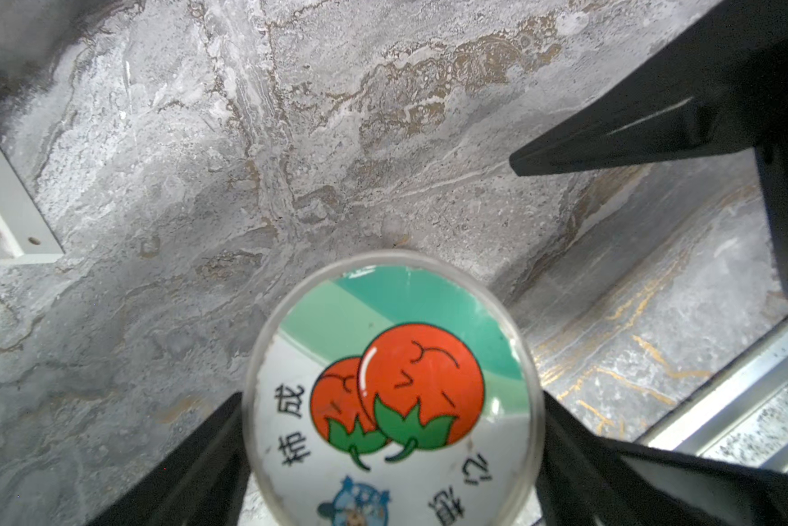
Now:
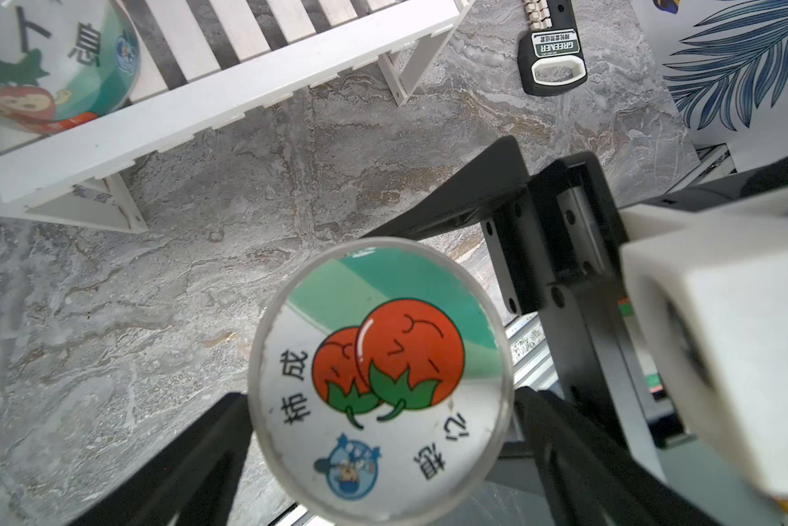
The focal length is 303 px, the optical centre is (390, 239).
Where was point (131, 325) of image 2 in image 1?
[66, 396]
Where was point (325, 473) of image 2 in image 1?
moved
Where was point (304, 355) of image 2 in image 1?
moved
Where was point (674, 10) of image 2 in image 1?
out of view
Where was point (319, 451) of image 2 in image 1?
moved
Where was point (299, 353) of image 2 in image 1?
moved
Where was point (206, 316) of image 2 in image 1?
[155, 374]
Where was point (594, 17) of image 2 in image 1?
out of view
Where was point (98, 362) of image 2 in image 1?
[38, 450]
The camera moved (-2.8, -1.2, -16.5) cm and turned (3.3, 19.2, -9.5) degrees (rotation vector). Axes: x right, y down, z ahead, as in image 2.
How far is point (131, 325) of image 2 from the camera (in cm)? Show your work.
Same point in image 1: (66, 396)
Lens distortion: small, but non-square pixels can throw off triangulation
Estimated depth ≈ 26.7 cm
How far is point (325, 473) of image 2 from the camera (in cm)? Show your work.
Same point in image 1: it moved, so can't triangulate
Estimated depth ≈ 8.8 cm
